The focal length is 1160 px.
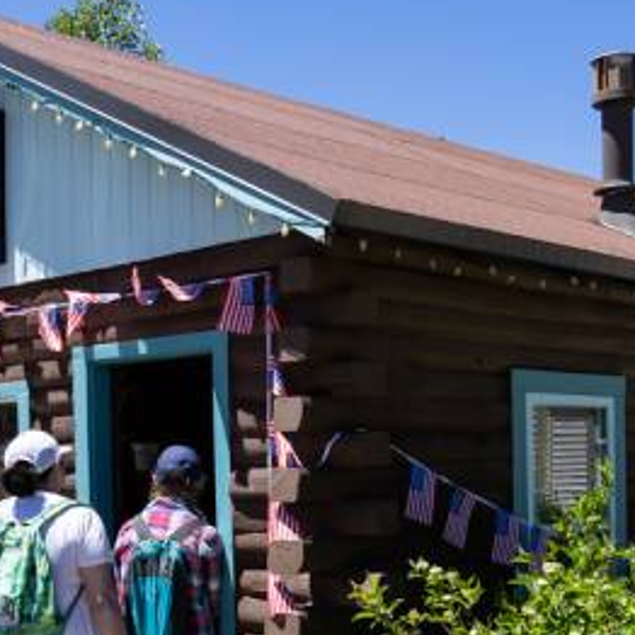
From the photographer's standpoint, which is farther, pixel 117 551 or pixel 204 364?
pixel 204 364

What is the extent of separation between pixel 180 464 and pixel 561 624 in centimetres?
232

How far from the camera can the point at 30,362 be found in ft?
22.9

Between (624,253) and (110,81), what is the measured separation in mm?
3142

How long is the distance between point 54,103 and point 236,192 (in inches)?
63.9

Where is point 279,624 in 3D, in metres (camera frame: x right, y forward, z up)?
(-0.17, 5.16, -1.39)

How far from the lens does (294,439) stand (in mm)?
5229

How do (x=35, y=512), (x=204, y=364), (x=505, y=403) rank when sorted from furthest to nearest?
(x=204, y=364) > (x=505, y=403) > (x=35, y=512)

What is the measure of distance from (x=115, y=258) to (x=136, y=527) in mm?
1698

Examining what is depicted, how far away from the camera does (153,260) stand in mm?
6221

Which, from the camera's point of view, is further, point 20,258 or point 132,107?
point 20,258

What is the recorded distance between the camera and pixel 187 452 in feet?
17.8

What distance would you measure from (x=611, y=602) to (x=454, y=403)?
2.30m

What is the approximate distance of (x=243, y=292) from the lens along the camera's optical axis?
5.48m

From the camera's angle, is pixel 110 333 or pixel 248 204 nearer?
pixel 248 204

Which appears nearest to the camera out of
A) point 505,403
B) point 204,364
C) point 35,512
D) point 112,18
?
point 35,512

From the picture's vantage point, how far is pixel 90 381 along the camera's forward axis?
256 inches

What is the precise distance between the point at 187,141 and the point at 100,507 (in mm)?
2126

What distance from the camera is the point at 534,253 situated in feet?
19.8

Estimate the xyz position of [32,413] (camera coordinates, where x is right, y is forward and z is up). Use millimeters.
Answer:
(-1676, 6886, -570)

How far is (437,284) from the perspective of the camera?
5.91 meters

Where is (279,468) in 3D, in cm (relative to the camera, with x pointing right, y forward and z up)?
(-17, 525, -69)

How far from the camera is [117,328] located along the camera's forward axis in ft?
21.0
